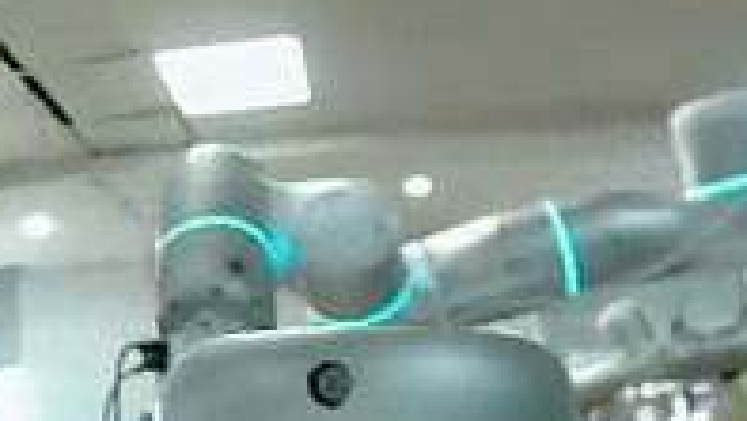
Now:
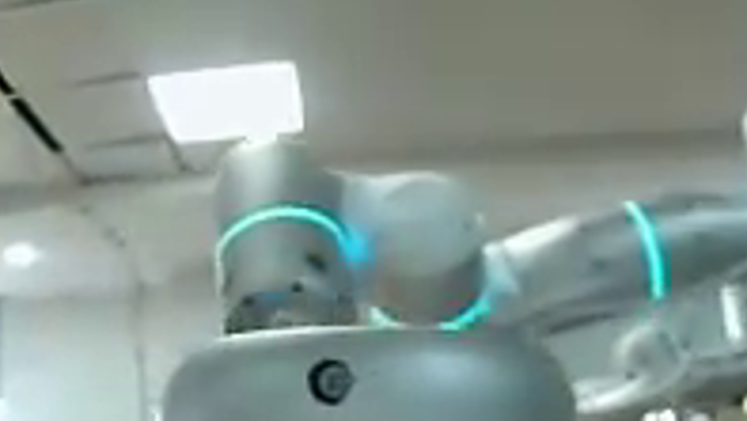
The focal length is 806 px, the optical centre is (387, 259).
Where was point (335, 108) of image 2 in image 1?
[340, 80]
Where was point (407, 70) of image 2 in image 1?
[411, 42]
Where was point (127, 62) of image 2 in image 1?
[133, 39]
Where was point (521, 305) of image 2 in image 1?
[438, 301]
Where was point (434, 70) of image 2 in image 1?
[437, 42]
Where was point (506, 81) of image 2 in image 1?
[510, 52]
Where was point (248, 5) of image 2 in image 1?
out of view
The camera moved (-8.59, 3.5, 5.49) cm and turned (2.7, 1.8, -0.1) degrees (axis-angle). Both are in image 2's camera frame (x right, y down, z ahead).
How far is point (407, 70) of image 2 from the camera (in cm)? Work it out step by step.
In image 1: (411, 42)
Lens distortion: small
With the camera's turn undone = (411, 42) rotated by (-2.7, -1.8, 0.1) degrees = (386, 82)
Disparity in x = 386 - 407 = -21 px
Pixels from centre = 386 - 387 = -1 px
Depth = (focal length · move right - pixels from centre · move ahead) / disparity = (806 · (-8.59) - (-1) · 5.49) / (-21) = (-6923.54 - (-5.49)) / (-21) = -6918.05 / (-21) = 329.4 cm
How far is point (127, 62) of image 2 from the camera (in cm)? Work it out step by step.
In image 1: (133, 39)
Lens distortion: too large to triangulate
Depth ≈ 293.3 cm
